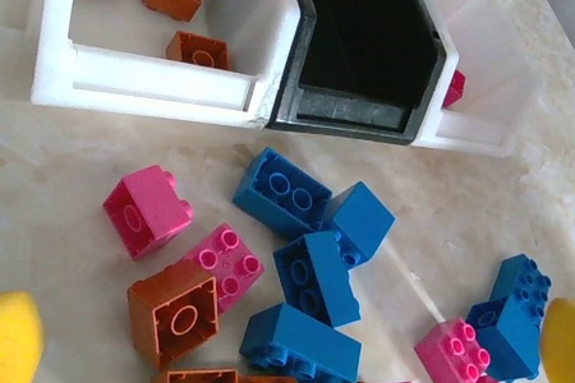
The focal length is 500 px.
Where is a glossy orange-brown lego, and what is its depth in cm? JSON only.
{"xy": [171, 305], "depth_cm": 20.8}
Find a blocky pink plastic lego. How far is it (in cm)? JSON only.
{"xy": [146, 211], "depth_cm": 21.6}
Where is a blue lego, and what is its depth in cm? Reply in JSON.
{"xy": [288, 344], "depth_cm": 22.2}
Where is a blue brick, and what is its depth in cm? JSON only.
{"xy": [313, 275], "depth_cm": 25.8}
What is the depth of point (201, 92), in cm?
25.9
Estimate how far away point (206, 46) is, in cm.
29.7
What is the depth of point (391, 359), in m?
0.289
